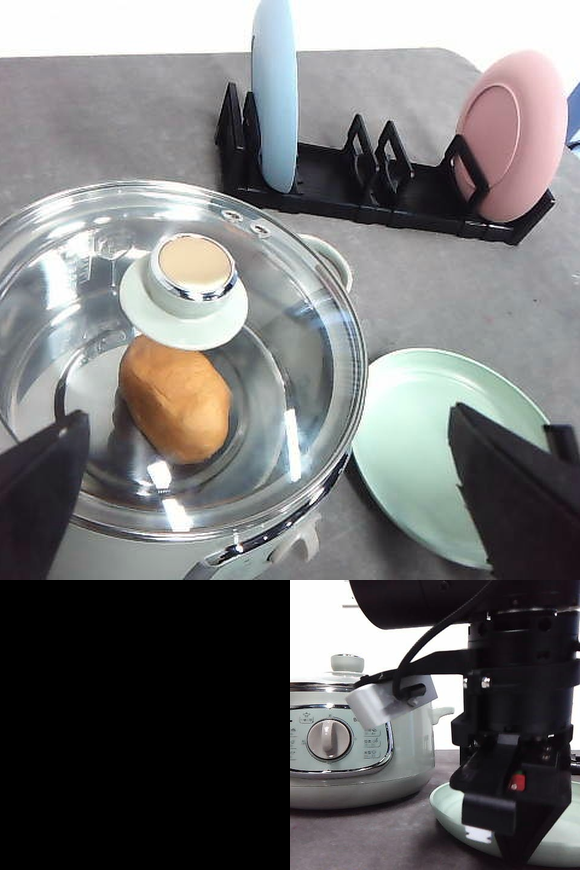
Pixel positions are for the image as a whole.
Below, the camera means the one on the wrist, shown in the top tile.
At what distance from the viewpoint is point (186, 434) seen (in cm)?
34.1

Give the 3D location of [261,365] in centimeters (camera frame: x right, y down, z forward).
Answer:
(-2.3, 6.1, 44.3)

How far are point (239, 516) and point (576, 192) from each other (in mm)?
836

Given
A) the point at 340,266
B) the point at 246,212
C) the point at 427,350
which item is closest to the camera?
the point at 246,212

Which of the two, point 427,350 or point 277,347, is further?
point 427,350

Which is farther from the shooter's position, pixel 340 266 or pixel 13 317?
pixel 340 266

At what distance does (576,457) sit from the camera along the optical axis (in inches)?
17.07

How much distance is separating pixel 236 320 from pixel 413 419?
0.901 feet

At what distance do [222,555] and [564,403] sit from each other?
450mm

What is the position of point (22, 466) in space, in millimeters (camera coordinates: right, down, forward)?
(-47, 31, 95)

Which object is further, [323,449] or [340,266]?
[340,266]

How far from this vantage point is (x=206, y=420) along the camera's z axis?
1.131 ft

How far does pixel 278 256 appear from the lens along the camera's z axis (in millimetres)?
398

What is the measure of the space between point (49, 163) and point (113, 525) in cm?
44.5

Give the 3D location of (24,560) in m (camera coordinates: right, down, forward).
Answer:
(-0.046, 0.047, 0.095)

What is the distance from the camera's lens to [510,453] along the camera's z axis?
101 millimetres

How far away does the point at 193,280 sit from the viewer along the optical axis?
281mm

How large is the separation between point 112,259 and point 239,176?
23.9cm

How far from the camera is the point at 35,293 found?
1.160 ft

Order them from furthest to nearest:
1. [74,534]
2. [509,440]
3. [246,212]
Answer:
[246,212], [74,534], [509,440]

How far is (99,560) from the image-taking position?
26.7 cm

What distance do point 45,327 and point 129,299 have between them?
0.379 ft

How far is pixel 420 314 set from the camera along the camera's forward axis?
61.0cm
